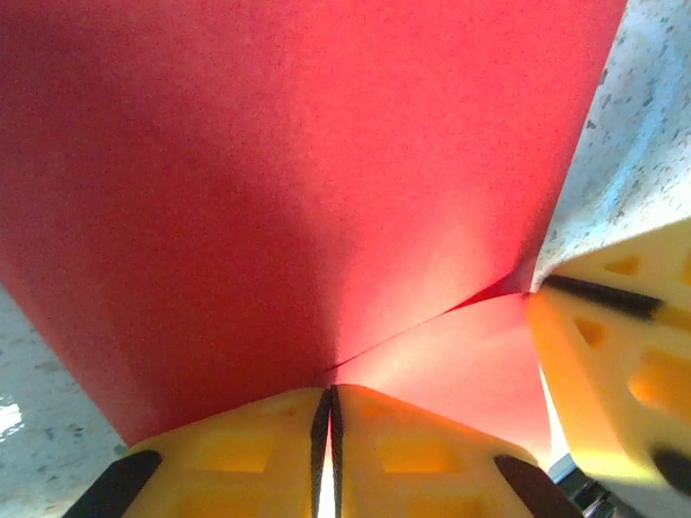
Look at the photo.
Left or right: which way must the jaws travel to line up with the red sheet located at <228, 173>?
Pretty sure it's left.
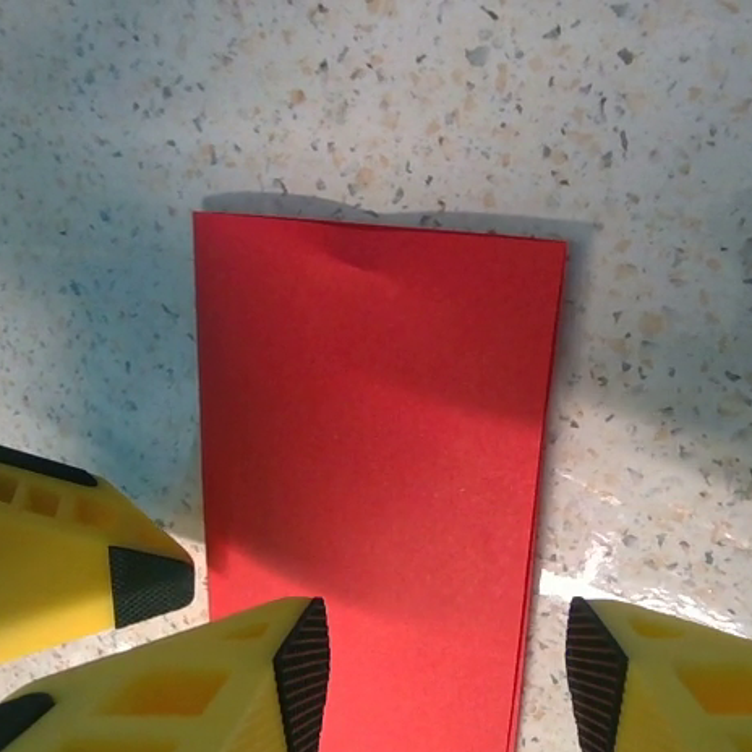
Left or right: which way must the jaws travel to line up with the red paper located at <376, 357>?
Pretty sure it's left.
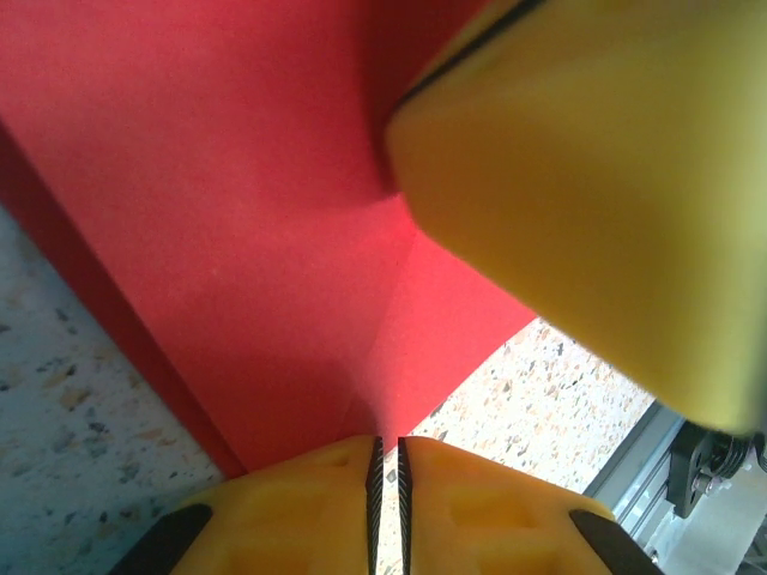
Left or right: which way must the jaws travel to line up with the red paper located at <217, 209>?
Pretty sure it's left.
